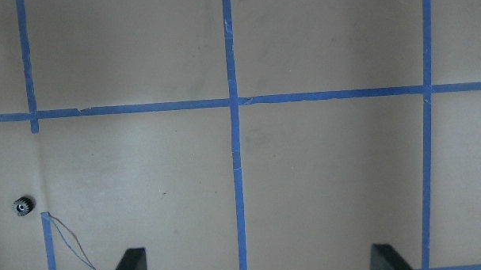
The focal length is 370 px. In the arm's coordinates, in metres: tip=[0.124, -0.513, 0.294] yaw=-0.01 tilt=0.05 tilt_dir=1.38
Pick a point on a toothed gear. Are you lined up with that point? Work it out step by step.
Toothed gear: at (24, 205)
Where the gripper would land: (237, 154)
Offset right in the picture ≈ -0.266 m
Offset up in the picture ≈ -0.056 m
Picture right, in the arm's axes = (cos(yaw), sin(yaw)) = (cos(-0.01), sin(-0.01)) = (1.000, -0.010)
Picture up, in the arm's axes = (-sin(yaw), cos(yaw)) = (0.010, 1.000)
Move = offset right · picture right + offset up · picture up = -0.266 · (1.000, -0.010) + (-0.056) · (0.010, 1.000) = (-0.267, -0.053) m
Target = tip + move = (0.124, -0.513) + (-0.267, -0.053) = (-0.143, -0.566) m
Length of the move = √((-0.267)² + (-0.053)²) = 0.272 m
Lined up (within 0.02 m)? 0.272 ≥ 0.02, so no
